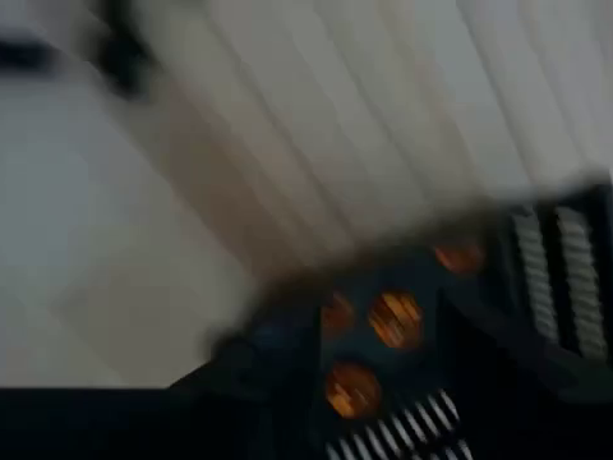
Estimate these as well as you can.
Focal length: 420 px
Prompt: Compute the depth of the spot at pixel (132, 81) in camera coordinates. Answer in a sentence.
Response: In camera coordinates, the spot at pixel (132, 81) has a depth of 15.7 cm.

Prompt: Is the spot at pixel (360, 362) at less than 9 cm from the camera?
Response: No

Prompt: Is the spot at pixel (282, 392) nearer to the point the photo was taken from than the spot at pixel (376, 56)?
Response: Yes

